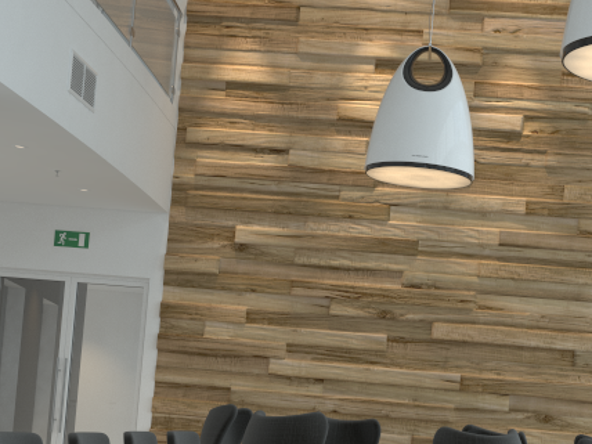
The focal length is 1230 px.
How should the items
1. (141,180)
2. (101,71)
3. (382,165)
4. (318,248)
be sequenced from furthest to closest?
(318,248) → (141,180) → (101,71) → (382,165)

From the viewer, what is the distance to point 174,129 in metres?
13.5

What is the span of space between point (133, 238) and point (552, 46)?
4.83m

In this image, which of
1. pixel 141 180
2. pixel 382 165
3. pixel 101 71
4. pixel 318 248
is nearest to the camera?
pixel 382 165

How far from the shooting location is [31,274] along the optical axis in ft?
45.0

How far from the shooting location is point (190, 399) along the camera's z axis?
13.0 meters

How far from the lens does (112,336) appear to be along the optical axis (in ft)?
44.1

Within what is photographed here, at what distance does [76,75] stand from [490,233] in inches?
184

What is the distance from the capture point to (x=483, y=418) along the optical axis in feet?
40.4

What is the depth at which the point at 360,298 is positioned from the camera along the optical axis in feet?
41.9

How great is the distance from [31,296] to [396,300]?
4.00 m

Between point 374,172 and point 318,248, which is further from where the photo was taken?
point 318,248

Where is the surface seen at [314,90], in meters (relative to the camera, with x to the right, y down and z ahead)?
(0.21, -1.36, 13.27)

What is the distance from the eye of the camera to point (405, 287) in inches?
501

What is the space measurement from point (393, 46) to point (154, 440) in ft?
23.5

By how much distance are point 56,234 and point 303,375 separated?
3.09 metres

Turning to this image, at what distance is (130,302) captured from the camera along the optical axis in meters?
13.5

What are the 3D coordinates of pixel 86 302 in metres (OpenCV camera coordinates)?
(-2.23, 0.88, 13.58)

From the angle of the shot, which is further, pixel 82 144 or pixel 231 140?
pixel 231 140

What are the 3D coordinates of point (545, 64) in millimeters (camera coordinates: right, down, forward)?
(2571, -1624, 12792)

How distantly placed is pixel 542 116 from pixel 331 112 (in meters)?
2.20

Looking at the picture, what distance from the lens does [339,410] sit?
12.6 m

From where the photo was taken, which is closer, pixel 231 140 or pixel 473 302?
pixel 473 302
